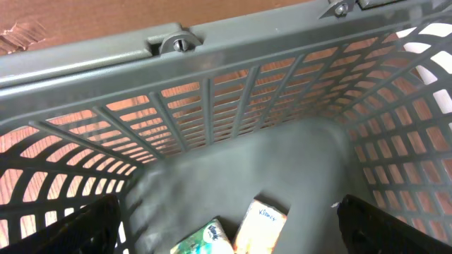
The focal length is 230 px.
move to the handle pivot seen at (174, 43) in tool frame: Left by 27 mm, up by 59 mm, forward by 55 mm.
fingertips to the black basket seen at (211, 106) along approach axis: 122 mm.
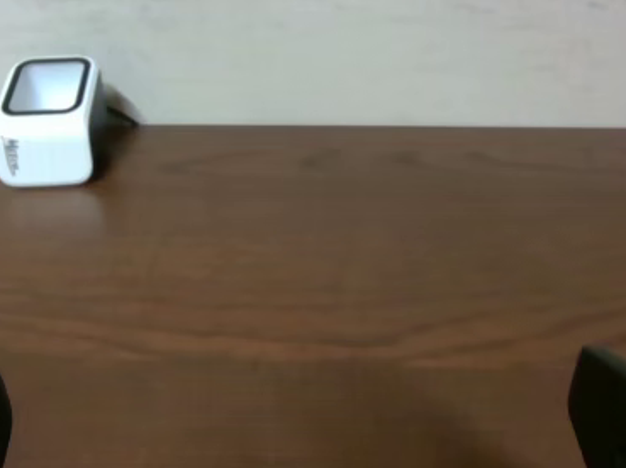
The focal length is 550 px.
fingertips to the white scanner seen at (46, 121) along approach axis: 380 mm.
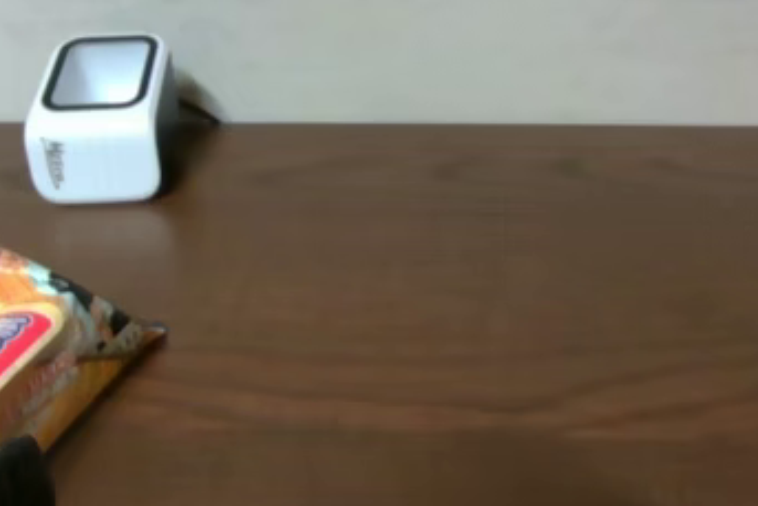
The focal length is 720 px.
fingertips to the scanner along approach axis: 381 mm.
